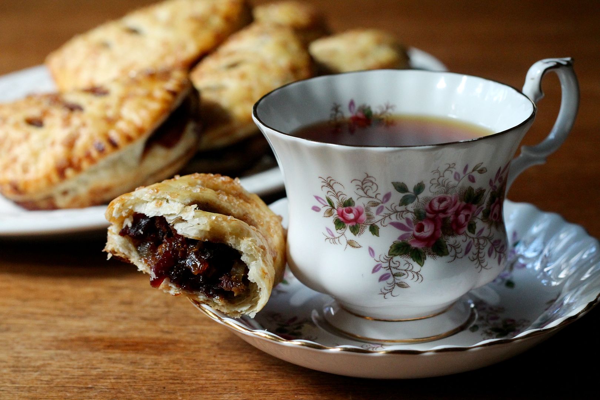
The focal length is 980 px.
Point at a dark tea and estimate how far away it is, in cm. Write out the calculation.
Position in the image: (392, 130)
Edge pixels: (290, 133), (491, 130)
Size in pixels = √((491 − 290)² + (133 − 130)²) = 201 px
Physical size ≈ 6.7 cm
Depth = focal length × physical size ÷ size in pixels = 980 × 6.7 ÷ 201 = 32.7 cm
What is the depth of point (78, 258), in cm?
38.8
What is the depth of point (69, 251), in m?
0.40
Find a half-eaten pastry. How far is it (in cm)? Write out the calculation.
Position in the image: (202, 240)
Edge pixels: (108, 208), (282, 271)
Size in pixels = √((282 − 108)² + (271 − 208)²) = 185 px
Physical size ≈ 5.5 cm
Depth = focal length × physical size ÷ size in pixels = 980 × 5.5 ÷ 185 = 29.1 cm
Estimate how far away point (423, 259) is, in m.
0.29
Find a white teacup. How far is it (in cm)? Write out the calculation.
Position in the image: (404, 192)
Edge pixels: (308, 286), (567, 58)
Size in pixels = √((567 − 308)² + (286 − 58)²) = 345 px
Physical size ≈ 10.4 cm
Depth = focal length × physical size ÷ size in pixels = 980 × 10.4 ÷ 345 = 29.5 cm
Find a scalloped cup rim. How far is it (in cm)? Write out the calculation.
Position in the image: (384, 147)
Edge pixels: (252, 111), (535, 109)
Size in pixels = √((535 − 252)² + (111 − 109)²) = 283 px
Physical size ≈ 8.6 cm
Depth = focal length × physical size ÷ size in pixels = 980 × 8.6 ÷ 283 = 29.8 cm
